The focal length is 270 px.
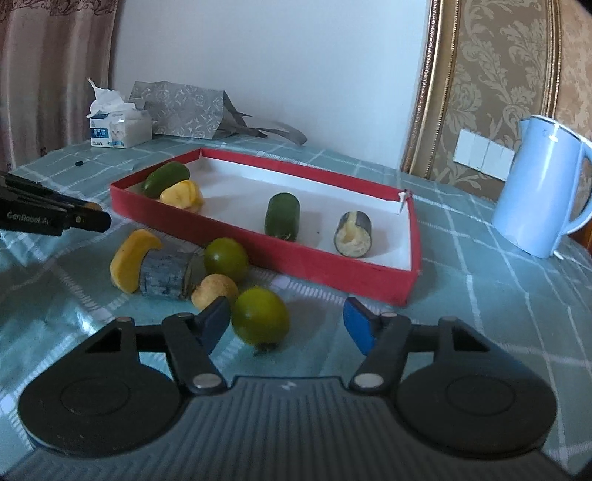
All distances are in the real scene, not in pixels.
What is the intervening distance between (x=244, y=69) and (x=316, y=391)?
934 mm

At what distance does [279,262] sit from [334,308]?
56 mm

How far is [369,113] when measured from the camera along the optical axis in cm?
72.0

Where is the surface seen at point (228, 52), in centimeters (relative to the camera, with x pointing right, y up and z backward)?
(-19.5, 61.1, -76.4)

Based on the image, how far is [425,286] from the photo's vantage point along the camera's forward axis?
0.235m

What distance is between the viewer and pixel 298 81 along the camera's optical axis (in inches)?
29.38

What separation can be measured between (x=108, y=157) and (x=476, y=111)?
849 millimetres

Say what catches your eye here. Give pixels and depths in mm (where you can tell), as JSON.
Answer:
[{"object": "green fruit", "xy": [260, 315], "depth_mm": 149}, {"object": "grey cut stub", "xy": [168, 276], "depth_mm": 164}, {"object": "blue kettle", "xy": [542, 188]}, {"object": "small tan fruit", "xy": [215, 289]}]

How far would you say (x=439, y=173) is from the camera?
2.082ft

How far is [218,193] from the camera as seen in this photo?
0.343 m

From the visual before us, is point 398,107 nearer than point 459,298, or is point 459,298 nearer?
point 459,298

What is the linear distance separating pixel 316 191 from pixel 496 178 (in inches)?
22.34

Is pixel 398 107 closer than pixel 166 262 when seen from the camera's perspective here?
No

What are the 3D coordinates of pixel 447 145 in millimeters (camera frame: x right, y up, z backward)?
(412, 230, -597)

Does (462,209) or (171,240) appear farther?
(462,209)

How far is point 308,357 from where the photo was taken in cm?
15.8

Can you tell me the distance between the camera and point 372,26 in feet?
1.959

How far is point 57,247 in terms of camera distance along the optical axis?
0.655ft
